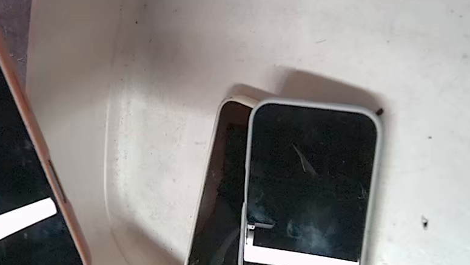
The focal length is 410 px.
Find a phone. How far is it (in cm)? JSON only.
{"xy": [312, 146], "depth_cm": 23.4}
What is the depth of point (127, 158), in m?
0.367
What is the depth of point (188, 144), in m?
0.320
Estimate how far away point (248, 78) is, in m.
0.277
